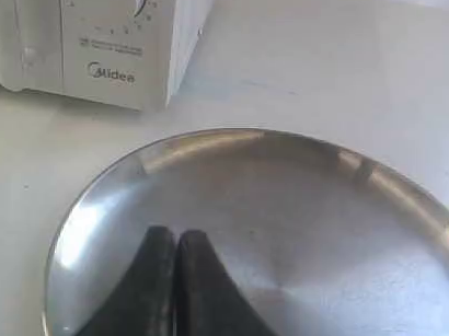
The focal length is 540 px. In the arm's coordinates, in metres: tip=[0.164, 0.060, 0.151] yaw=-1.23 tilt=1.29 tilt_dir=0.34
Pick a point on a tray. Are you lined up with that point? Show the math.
Tray: pixel (322, 247)
Where the gripper would land if it went straight down: below the picture
Error right in the picture ≈ 0.097 m
Error up in the picture ≈ 0.145 m
Picture right, in the arm's axes = (cos(yaw), sin(yaw)) = (cos(-1.23), sin(-1.23)) = (0.334, -0.942)
Picture up, in the arm's axes = (-sin(yaw), cos(yaw)) = (0.942, 0.334)
Move = error right * picture right + error up * picture up = 0.097 * (0.334, -0.942) + 0.145 * (0.942, 0.334) = (0.169, -0.043) m
Target = tip + move = (0.164, 0.060) + (0.169, -0.043) = (0.333, 0.017) m
Length of the move = sqrt(0.169^2 + (-0.043)^2) = 0.174 m
Lined up (within 0.02 m)? 0.174 >= 0.02, so no
